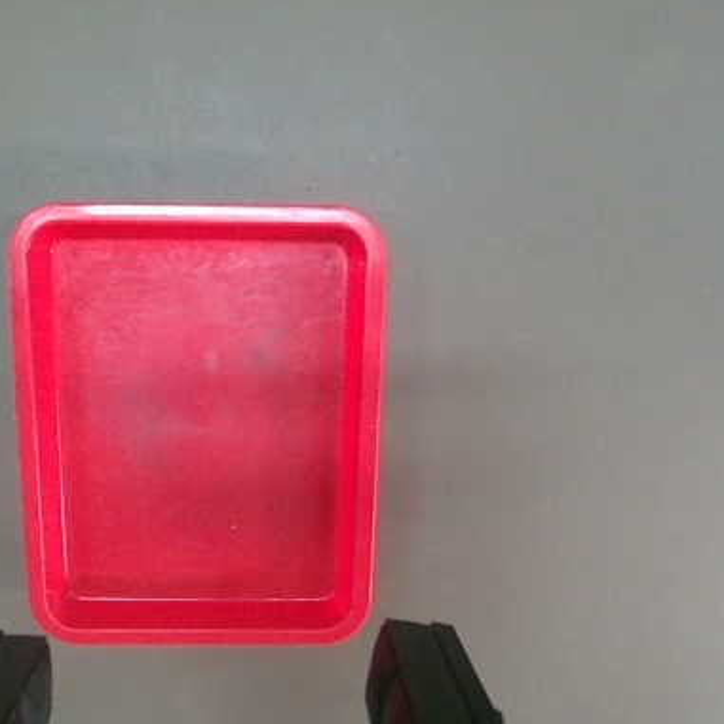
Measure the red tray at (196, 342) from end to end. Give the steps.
Physical size ≈ 32.9 cm
Opposite edges: (192, 642), (198, 205)
Size in the image = √((198 − 192)² + (642 − 205)²) = 437 px
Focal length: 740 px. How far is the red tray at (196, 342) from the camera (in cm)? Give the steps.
Distance = focal length × physical size ÷ size in the image = 740 × 32.9 ÷ 437 = 55.7 cm
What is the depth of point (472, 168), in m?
0.531
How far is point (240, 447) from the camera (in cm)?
57.0
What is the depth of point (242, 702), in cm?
61.6
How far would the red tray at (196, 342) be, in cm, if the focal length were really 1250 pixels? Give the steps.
Distance = focal length × physical size ÷ size in the image = 1250 × 32.9 ÷ 437 = 94.1 cm
